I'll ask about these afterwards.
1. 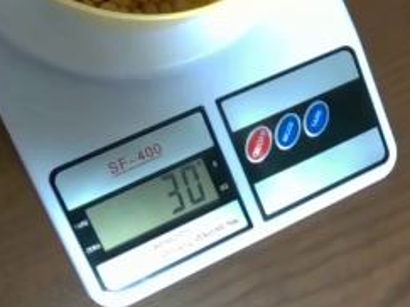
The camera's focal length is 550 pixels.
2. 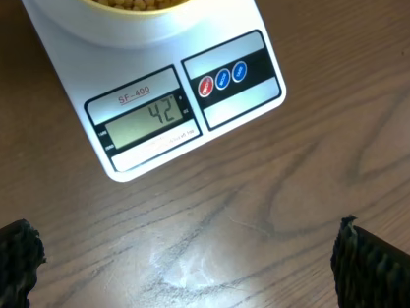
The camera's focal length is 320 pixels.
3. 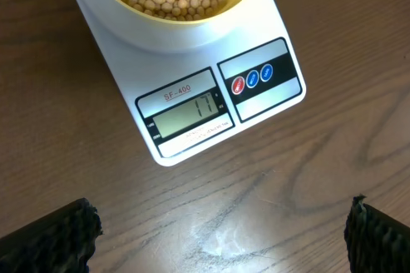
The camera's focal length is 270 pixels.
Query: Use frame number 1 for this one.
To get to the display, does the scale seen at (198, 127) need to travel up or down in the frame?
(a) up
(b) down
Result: b
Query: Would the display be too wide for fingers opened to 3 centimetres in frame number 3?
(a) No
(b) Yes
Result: a
